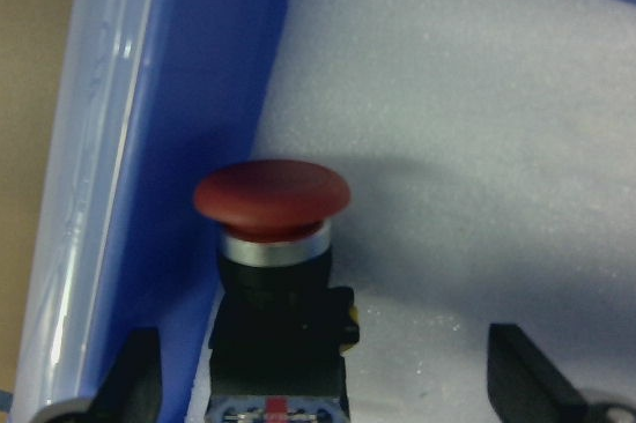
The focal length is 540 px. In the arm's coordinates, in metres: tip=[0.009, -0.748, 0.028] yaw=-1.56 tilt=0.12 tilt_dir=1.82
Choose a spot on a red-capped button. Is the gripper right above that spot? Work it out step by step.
Red-capped button: pixel (271, 200)
Where the gripper would land: (319, 339)
Offset right in the image ≈ -0.009 m
Offset up in the image ≈ 0.050 m
Image right, in the arm's axes = (cos(yaw), sin(yaw)) = (cos(-1.56), sin(-1.56)) = (0.011, -1.000)
Image up, in the arm's axes = (-sin(yaw), cos(yaw)) = (1.000, 0.011)
Move = offset right × image right + offset up × image up = -0.009 × (0.011, -1.000) + 0.050 × (1.000, 0.011) = (0.050, 0.010) m
Target = tip + move = (0.009, -0.748) + (0.050, 0.010) = (0.059, -0.738) m
Length of the move = √(0.050² + 0.010²) = 0.051 m
Lined up (within 0.02 m)? 0.051 ≥ 0.02, so no
